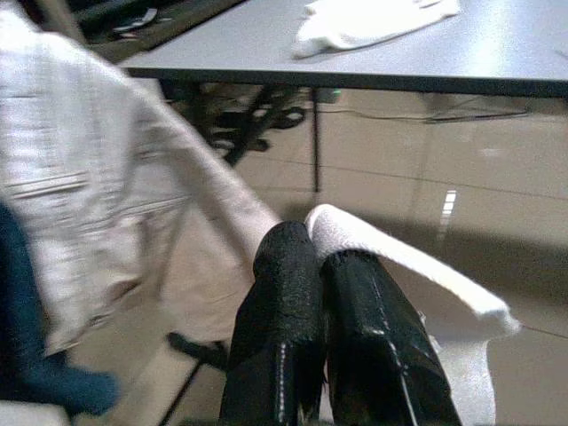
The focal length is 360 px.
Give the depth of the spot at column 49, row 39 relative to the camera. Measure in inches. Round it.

10 inches

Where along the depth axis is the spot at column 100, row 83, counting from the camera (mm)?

268 millimetres

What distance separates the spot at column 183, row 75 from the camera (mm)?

466 millimetres

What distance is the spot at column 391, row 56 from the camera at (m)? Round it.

0.41 metres

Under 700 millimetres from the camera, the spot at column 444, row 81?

yep

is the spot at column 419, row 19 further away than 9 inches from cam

yep

